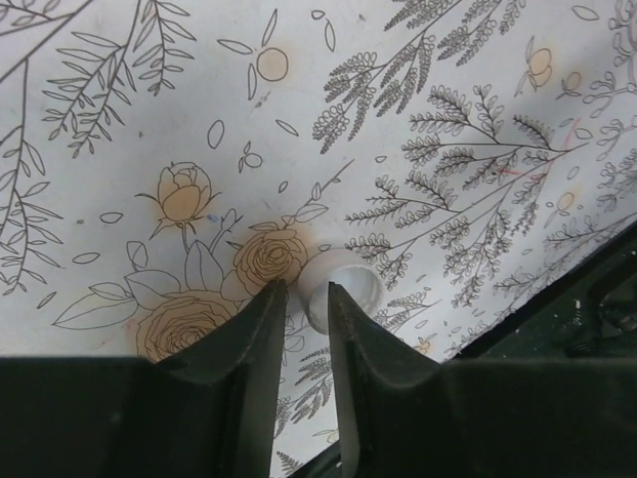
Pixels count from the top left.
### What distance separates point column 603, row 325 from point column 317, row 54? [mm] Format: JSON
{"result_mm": 246}

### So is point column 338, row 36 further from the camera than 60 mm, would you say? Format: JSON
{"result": true}

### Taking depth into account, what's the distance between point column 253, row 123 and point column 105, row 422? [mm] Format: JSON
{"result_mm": 102}

